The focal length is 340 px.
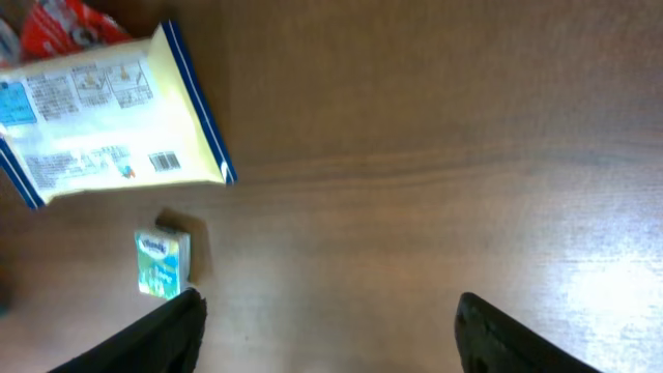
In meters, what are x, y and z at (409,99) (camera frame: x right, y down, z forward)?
(0.060, -0.063, 0.246)

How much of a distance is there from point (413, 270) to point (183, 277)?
241 mm

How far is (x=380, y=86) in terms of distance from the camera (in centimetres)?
24.9

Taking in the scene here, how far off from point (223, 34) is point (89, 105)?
0.408 ft

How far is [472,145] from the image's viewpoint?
0.24 metres

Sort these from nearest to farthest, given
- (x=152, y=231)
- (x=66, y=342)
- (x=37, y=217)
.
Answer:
(x=152, y=231)
(x=37, y=217)
(x=66, y=342)

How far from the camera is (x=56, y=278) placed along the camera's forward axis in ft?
1.52

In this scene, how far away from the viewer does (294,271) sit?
0.33 meters

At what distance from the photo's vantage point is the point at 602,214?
0.23 meters

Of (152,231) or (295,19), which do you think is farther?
(152,231)

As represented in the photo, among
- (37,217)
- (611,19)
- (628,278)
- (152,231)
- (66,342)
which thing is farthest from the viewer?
(66,342)

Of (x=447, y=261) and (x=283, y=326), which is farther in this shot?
(x=283, y=326)

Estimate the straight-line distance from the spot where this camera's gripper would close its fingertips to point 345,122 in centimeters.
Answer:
19.2

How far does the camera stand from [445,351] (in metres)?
0.31

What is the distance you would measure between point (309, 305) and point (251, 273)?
0.225ft

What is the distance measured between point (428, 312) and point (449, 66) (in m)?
0.21

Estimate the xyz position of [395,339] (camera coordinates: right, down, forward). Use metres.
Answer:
(0.064, 0.147, 0.321)

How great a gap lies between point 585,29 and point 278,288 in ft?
1.06

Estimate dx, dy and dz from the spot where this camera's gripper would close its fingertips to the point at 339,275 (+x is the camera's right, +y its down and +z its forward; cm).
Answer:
(1.0, 4.9, 22.1)

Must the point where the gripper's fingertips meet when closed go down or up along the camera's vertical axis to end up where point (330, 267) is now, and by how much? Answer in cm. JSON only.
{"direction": "down", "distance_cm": 4.2}

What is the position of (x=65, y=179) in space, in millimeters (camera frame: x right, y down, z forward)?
(-249, -6, 316)

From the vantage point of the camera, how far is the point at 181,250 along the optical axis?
345mm

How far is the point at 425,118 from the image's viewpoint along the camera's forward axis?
0.25 meters

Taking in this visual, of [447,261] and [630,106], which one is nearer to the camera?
[630,106]

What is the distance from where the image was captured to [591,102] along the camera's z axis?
0.699 feet

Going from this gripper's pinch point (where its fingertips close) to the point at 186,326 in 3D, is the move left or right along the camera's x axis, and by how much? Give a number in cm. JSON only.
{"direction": "left", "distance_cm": 3.5}

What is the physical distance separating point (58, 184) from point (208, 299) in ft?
0.62
